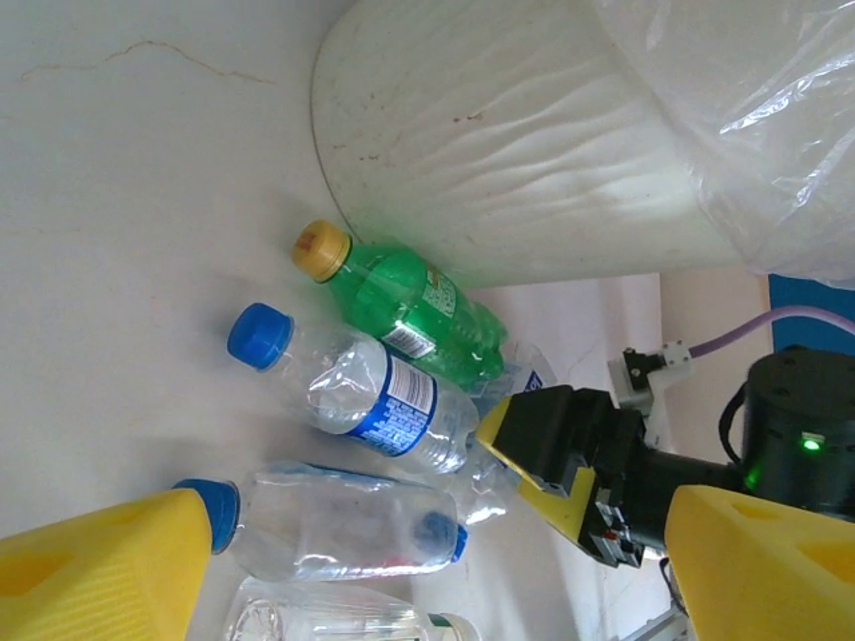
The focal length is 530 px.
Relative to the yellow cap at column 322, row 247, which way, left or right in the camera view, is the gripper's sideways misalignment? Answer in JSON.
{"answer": "right"}
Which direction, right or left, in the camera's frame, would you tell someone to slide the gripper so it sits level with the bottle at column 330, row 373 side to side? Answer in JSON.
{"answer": "left"}
